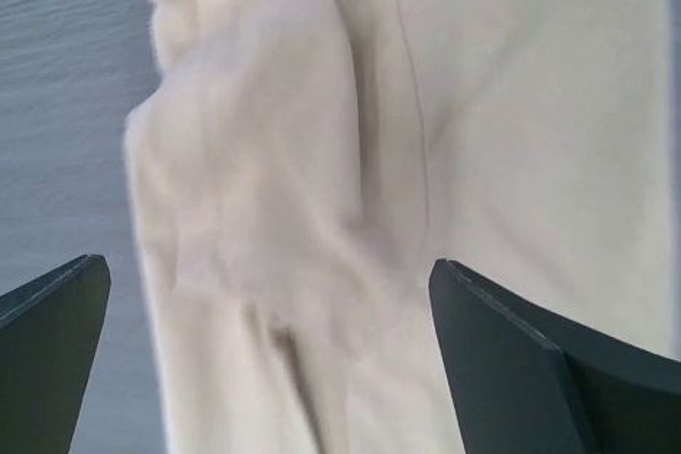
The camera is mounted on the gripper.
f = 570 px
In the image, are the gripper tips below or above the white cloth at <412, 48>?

Below

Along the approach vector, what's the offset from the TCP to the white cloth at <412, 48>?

12.8 cm

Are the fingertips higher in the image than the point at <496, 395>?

Yes

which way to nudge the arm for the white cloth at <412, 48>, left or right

Right

